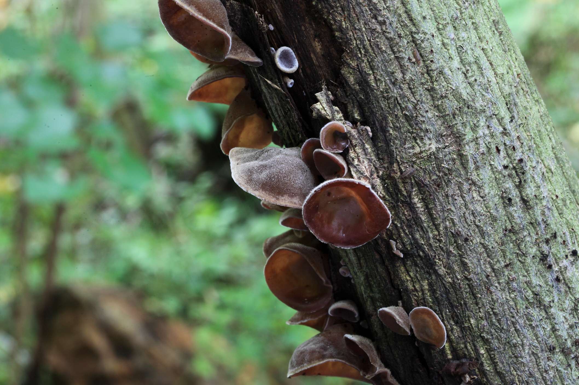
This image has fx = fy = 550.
Comparing the fungal growth on log @ 428,326 and pixel 312,291, the smaller distance from the camera belongs to the fungal growth on log @ 428,326.
The fungal growth on log @ 428,326 and the brown mushroom cap @ 345,213 sit about 64 millimeters from each other.
The range from the camera to the brown mushroom cap @ 345,213 is 244 millimeters.
Seen from the camera, pixel 560,204 lies at a depth of 258 millimeters.
The estimated depth of pixel 342,201 from the camera is 244 millimeters.
The segment joining pixel 556,294 and pixel 342,201 has a length of 107 millimeters.
The camera depth at pixel 556,294 is 252 millimeters.
Straight-line distance, pixel 560,204 to pixel 312,291: 129 millimeters.
